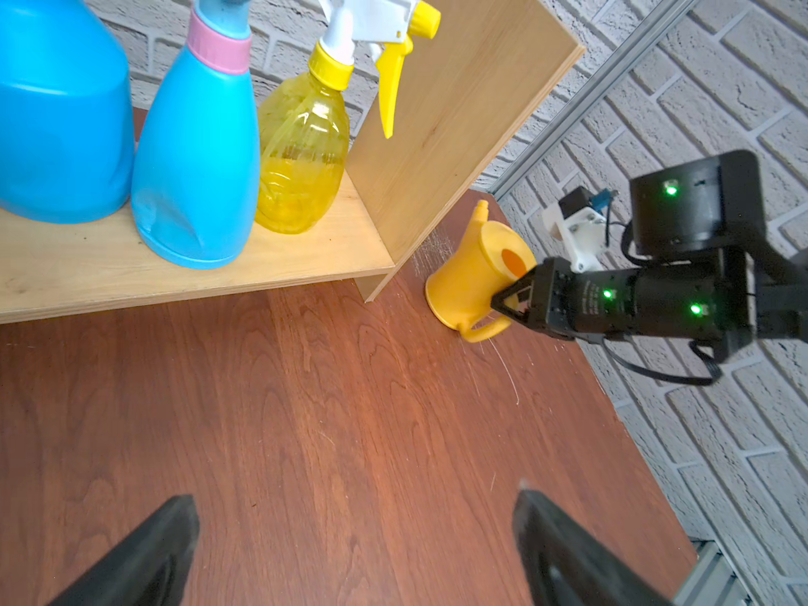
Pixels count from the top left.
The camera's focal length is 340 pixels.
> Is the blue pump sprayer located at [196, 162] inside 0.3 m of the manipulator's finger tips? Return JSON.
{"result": true}
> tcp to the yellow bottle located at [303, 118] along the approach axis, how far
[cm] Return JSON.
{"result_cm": 22.9}
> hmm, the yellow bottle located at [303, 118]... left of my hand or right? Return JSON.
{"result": "left"}
